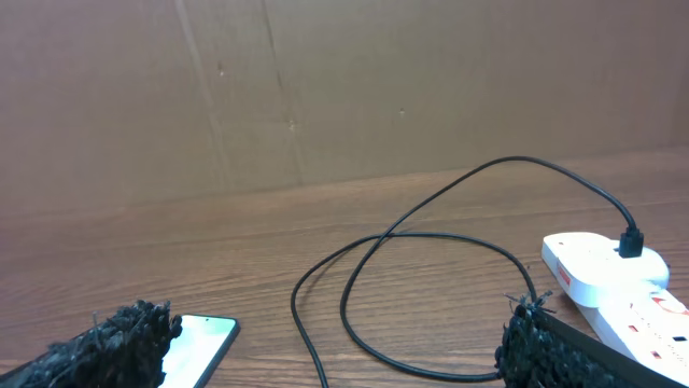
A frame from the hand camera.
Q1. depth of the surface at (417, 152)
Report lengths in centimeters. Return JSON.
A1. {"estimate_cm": 61.2}

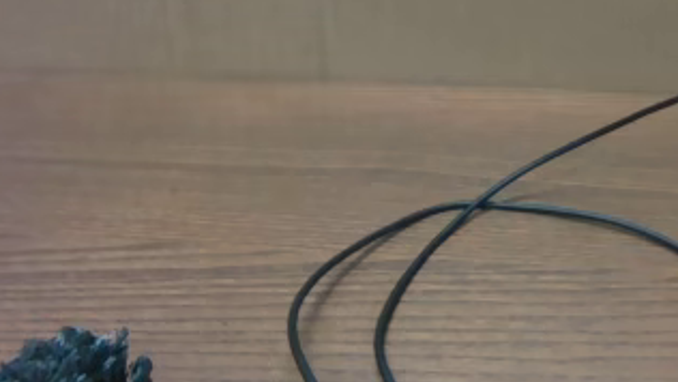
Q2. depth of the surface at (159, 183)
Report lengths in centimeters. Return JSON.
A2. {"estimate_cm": 51.7}

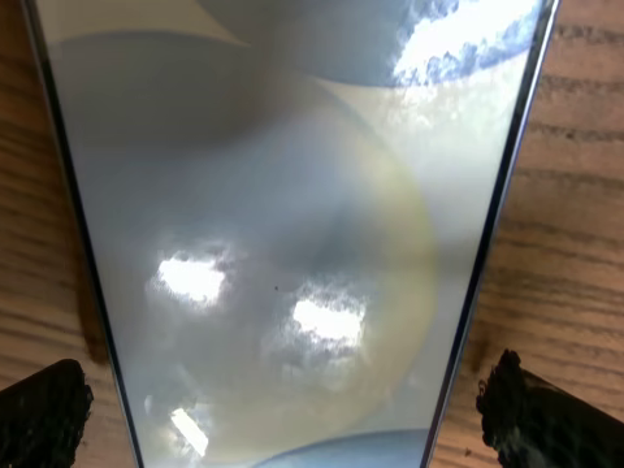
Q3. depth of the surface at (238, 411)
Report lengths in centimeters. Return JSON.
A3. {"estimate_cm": 9.6}

